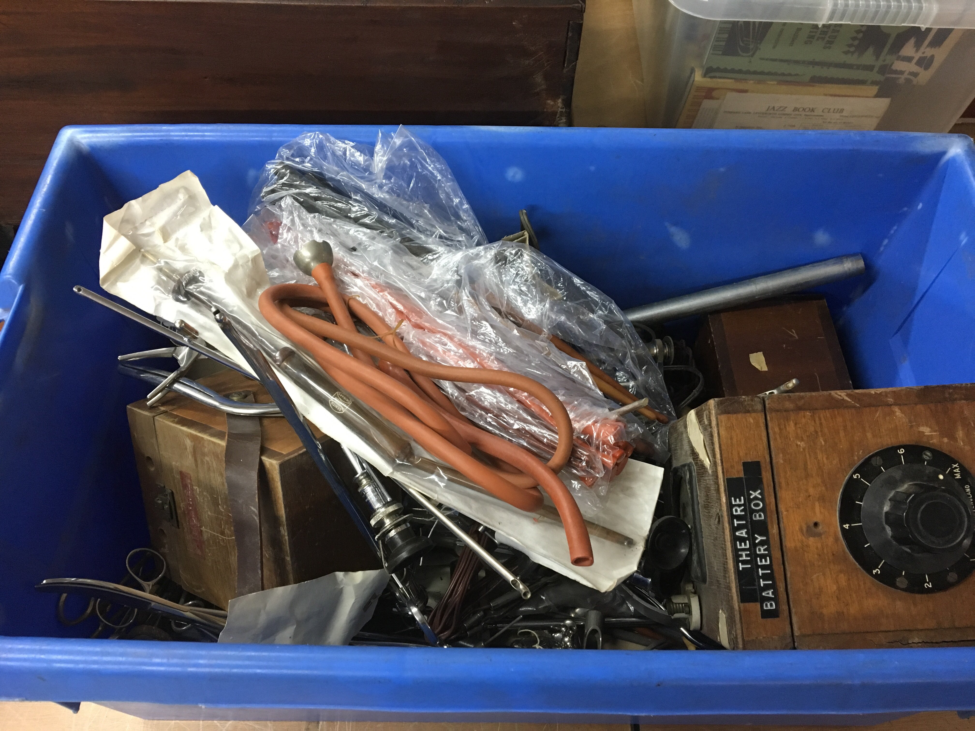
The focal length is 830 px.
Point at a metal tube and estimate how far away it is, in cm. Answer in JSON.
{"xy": [748, 290], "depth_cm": 47.1}
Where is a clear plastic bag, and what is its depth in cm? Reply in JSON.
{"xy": [461, 294], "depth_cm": 41.8}
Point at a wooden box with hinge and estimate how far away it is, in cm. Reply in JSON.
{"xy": [208, 509], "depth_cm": 41.1}
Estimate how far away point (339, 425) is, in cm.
37.9
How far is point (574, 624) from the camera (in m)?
0.403
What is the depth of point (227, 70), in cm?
45.2
